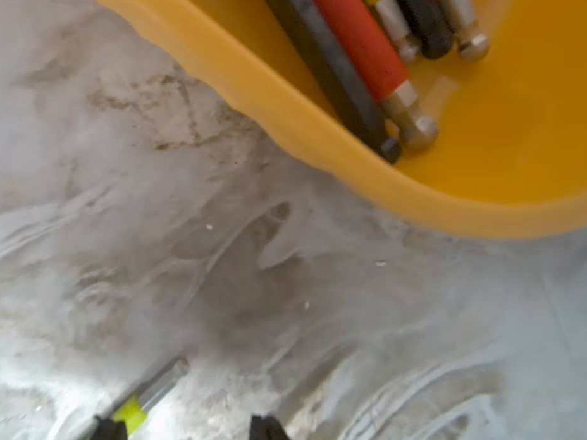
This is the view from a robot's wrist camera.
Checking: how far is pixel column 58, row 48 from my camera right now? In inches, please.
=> Approximately 4.4 inches.
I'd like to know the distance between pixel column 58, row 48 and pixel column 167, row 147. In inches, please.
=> About 1.7 inches apart.
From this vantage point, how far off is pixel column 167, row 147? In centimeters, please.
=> I'd say 12.6 centimeters.
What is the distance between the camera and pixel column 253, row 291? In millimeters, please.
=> 140 millimeters, roughly.
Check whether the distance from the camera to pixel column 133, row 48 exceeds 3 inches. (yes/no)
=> Yes.
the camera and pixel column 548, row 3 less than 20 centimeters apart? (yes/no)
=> Yes.
